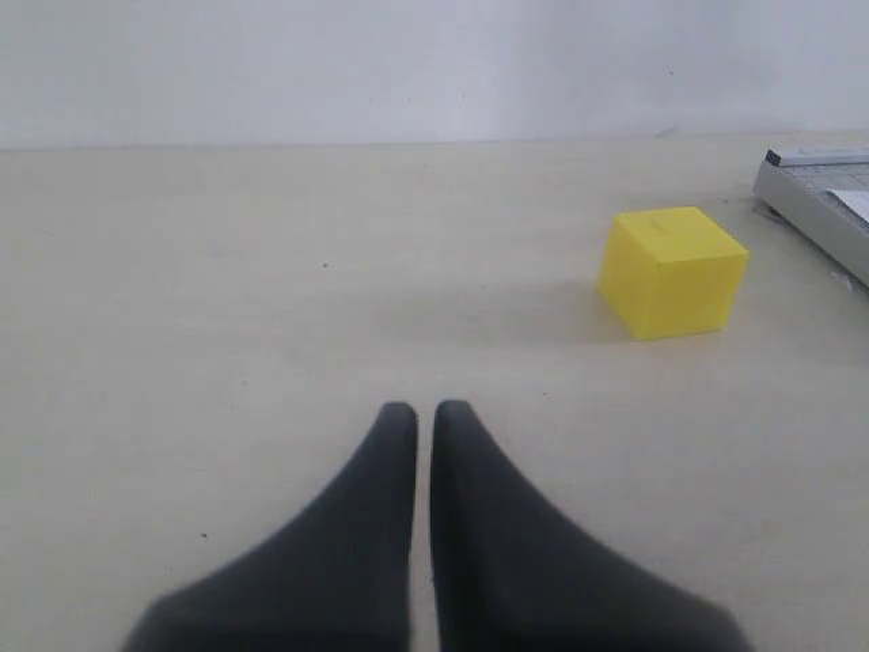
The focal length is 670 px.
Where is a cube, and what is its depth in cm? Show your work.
Position in the image: (672, 269)
Endpoints: (599, 278), (745, 266)
Size in pixels = √((745 − 599)² + (278 − 266)²) = 146 px
Physical size ≈ 9.0 cm
Depth = focal length × physical size ÷ size in pixels = 670 × 9.0 ÷ 146 = 41.3 cm
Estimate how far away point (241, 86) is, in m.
0.61
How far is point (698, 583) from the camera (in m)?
0.28
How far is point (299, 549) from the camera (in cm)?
6.9
